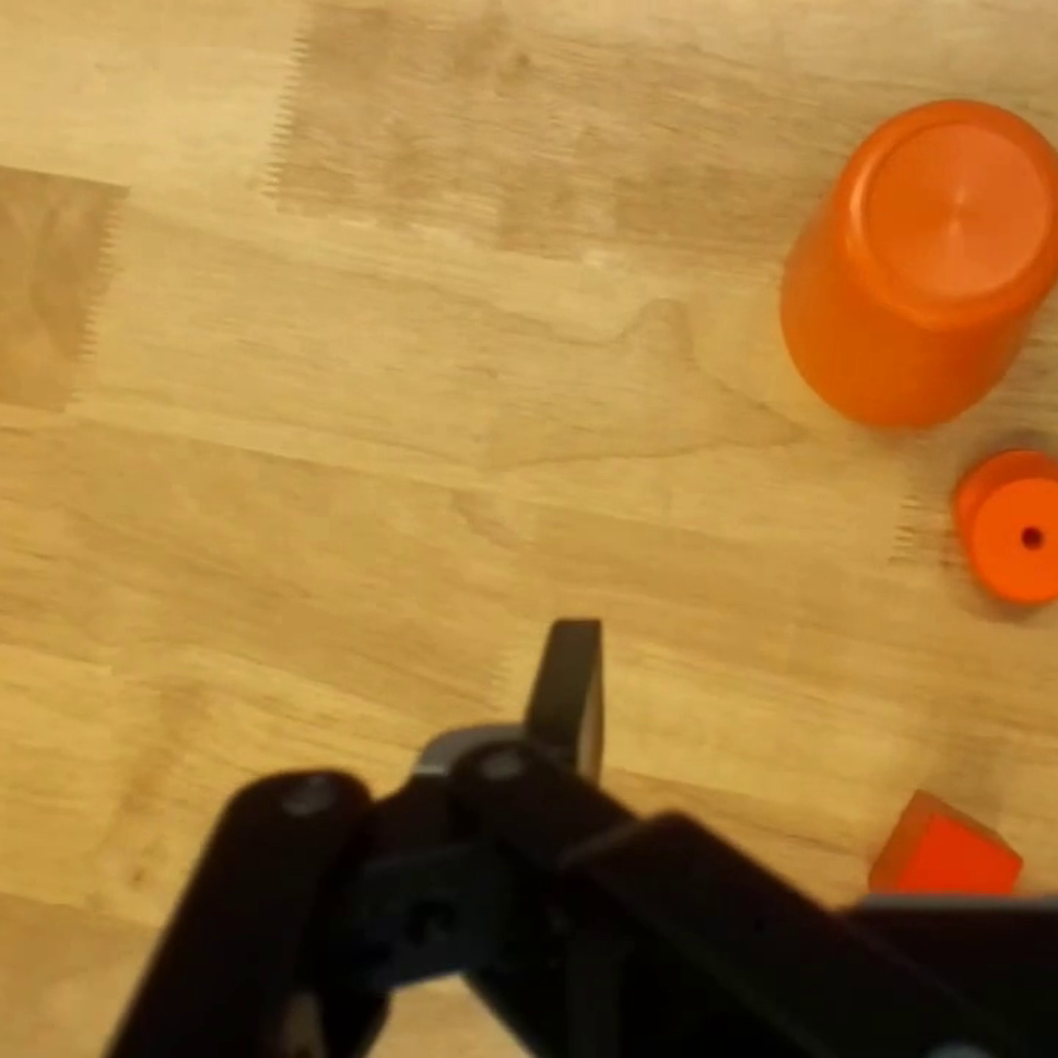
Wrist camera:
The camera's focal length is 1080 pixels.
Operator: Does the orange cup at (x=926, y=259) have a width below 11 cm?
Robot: yep
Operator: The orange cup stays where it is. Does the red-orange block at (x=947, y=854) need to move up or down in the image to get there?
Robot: up
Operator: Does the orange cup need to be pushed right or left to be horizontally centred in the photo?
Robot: left
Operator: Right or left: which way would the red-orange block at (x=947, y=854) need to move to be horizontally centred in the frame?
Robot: left
